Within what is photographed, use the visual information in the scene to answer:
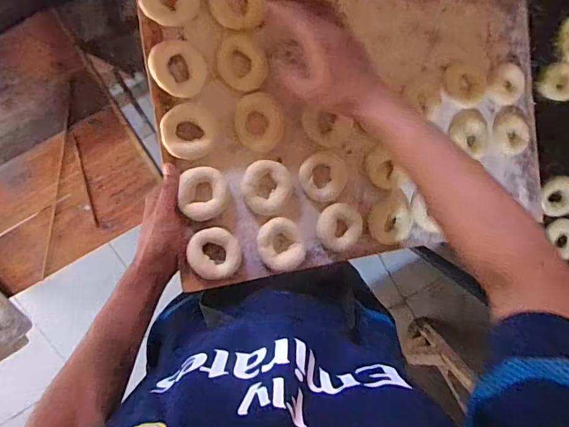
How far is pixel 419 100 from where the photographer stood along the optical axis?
0.66 m

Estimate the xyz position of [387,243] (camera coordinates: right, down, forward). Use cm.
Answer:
(15.6, 4.5, 66.8)

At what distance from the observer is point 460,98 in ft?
2.26

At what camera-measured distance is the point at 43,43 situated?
2.774 feet

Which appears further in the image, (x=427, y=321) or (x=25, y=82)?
(x=427, y=321)

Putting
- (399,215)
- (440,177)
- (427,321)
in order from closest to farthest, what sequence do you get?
(440,177) → (399,215) → (427,321)

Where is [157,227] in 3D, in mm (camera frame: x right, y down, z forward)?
(-157, 17, 544)

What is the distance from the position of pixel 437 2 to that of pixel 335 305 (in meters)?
0.49

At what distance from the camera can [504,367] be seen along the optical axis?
0.37 m

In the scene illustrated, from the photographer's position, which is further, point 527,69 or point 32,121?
point 32,121

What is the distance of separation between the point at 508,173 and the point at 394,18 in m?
0.31

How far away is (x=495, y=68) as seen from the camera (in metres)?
0.71

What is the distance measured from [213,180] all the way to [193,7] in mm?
219

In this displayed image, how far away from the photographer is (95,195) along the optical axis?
920 millimetres

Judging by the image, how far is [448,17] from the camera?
690 mm

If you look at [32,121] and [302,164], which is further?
[32,121]

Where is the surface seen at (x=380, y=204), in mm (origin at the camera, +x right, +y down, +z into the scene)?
(141, -13, 654)

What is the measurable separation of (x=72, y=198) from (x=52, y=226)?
0.07m

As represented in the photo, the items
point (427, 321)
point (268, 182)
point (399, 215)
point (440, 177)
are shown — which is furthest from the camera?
point (427, 321)

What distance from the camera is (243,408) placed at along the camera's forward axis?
348 millimetres

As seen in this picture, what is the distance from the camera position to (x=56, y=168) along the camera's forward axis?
905mm

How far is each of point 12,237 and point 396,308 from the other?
1304 millimetres

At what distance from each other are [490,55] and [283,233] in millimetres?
447
